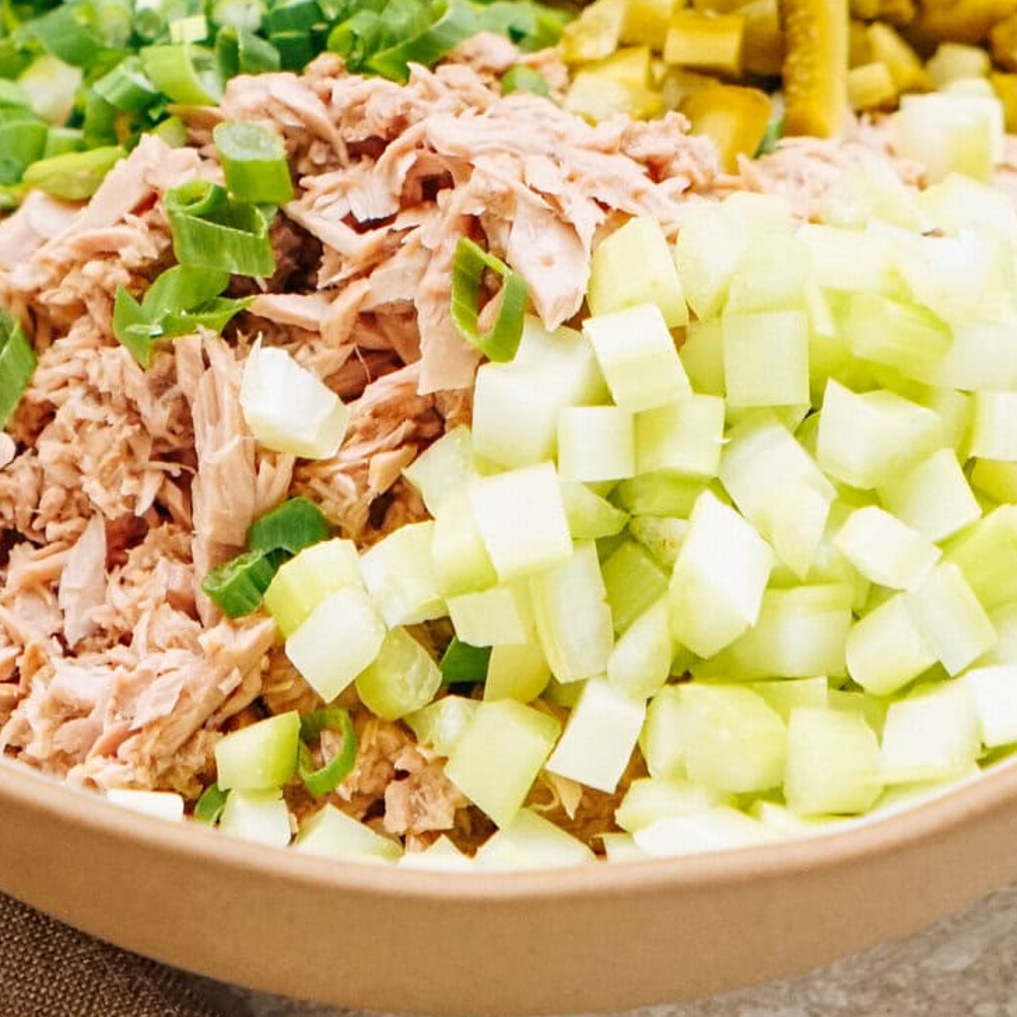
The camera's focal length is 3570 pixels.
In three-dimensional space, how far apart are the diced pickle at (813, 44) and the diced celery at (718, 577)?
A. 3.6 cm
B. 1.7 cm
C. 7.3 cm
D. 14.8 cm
C.
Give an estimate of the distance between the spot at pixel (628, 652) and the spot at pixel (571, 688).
0.8 cm
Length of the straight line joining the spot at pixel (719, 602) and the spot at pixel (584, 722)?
1.7 cm
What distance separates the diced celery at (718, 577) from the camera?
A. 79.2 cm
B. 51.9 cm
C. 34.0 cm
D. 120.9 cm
C.
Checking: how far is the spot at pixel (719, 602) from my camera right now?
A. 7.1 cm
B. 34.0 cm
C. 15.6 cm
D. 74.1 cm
B.
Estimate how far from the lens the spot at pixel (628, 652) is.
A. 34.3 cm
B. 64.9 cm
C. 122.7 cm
A.
